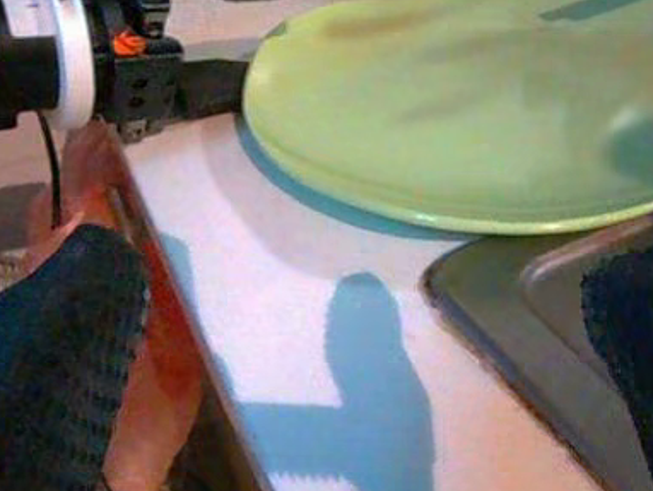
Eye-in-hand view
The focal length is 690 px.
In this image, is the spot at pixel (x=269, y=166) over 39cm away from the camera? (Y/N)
N
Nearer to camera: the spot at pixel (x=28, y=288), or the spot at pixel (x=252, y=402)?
the spot at pixel (x=28, y=288)
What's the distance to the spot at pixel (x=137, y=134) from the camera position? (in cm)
31.1cm
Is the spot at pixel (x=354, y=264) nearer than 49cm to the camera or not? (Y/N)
Y
